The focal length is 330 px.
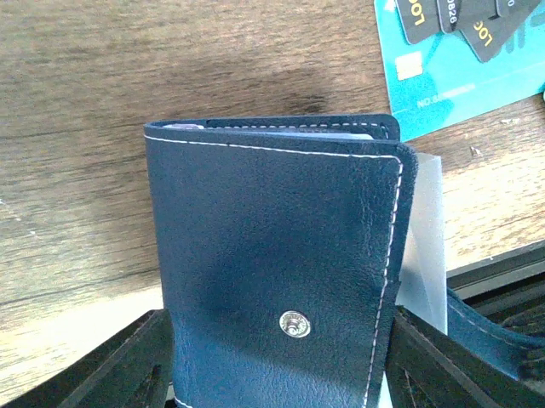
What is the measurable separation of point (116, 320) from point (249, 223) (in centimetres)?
7.3

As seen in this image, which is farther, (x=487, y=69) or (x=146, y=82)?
(x=487, y=69)

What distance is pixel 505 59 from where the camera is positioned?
0.442 ft

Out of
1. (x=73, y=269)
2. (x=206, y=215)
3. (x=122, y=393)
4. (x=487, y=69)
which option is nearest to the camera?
(x=122, y=393)

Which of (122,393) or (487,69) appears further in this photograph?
(487,69)

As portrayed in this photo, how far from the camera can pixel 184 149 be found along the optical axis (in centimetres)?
8.8

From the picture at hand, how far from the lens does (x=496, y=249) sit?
166 mm

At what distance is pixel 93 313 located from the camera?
0.119 meters

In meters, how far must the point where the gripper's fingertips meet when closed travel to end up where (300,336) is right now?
0.007

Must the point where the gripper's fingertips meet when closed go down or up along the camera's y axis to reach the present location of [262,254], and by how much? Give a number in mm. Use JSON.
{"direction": "up", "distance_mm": 22}

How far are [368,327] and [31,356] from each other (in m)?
0.118

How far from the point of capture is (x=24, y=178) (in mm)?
101

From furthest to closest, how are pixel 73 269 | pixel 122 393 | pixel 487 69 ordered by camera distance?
pixel 487 69 → pixel 73 269 → pixel 122 393

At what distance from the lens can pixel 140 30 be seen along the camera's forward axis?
3.89 inches

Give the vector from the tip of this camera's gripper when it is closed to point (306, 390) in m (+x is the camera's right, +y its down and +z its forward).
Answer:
(0.008, 0.020, 0.004)

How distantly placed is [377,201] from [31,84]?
10.1 cm

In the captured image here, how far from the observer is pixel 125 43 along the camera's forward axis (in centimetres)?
9.9

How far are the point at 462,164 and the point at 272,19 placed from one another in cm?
10.0

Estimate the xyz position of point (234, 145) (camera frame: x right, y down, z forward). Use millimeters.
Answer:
(-10, -15, 83)

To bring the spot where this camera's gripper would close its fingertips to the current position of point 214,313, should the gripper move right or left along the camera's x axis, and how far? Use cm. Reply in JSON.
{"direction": "left", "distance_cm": 2.0}

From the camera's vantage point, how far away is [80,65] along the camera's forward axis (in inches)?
3.82

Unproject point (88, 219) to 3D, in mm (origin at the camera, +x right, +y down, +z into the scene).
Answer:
(-62, 4, 110)

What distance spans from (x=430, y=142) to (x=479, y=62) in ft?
0.118

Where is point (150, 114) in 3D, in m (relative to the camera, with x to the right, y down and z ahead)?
(-0.040, -0.030, 0.106)

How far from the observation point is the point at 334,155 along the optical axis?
7.5 cm

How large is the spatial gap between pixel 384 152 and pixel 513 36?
0.110 m

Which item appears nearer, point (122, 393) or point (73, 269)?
point (122, 393)
